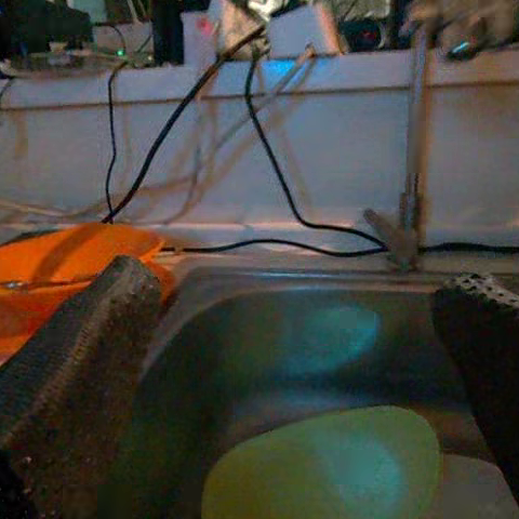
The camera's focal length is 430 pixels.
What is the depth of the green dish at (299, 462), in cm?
43.8
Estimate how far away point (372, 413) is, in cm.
45.6
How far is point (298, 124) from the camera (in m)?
0.507
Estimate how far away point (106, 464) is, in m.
0.070
